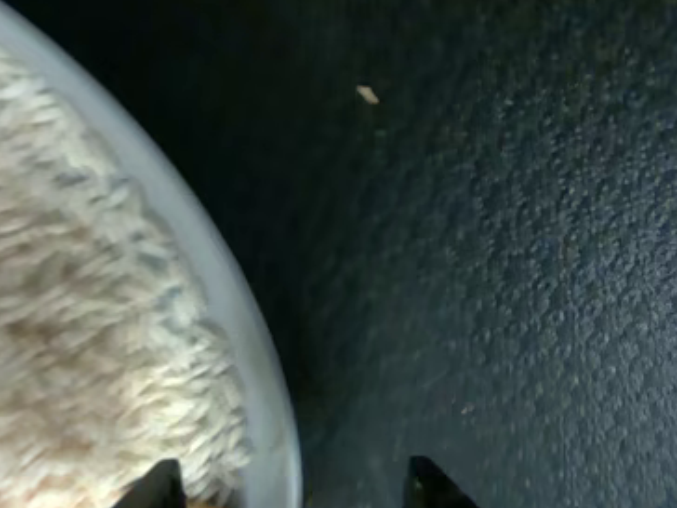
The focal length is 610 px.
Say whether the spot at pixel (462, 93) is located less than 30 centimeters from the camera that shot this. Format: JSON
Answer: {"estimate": true}
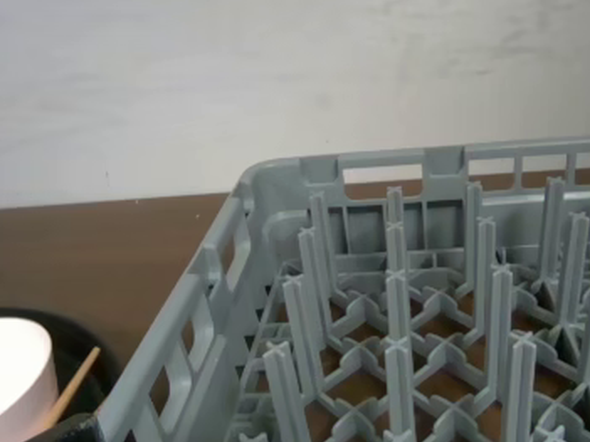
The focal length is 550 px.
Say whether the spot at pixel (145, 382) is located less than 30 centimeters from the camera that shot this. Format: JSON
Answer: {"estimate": true}
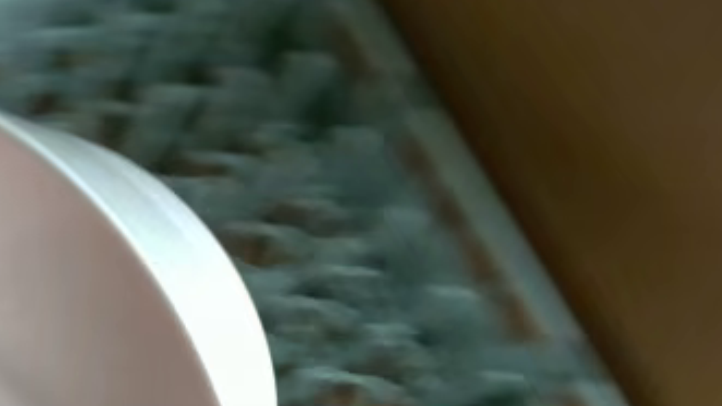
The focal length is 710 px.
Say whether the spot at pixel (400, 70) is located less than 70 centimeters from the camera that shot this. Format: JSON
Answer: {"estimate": true}
